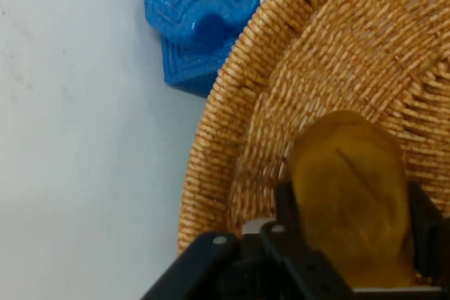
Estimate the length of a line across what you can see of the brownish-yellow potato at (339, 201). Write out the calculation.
Actual size: about 3.7 cm
Edges: (298, 206), (407, 195)
Size in pixels = sqrt((407 - 298)^2 + (206 - 195)^2) = 110 px
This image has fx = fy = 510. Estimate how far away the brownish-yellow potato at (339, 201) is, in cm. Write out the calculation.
Distance = focal length * actual size / size in pixels = 510 * 3.7 / 110 = 17.2 cm
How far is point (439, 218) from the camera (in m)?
0.159
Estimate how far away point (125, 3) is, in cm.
41.9
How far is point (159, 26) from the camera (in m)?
0.410
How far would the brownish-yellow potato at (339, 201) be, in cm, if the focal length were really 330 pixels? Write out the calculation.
Distance = focal length * actual size / size in pixels = 330 * 3.7 / 110 = 11.1 cm
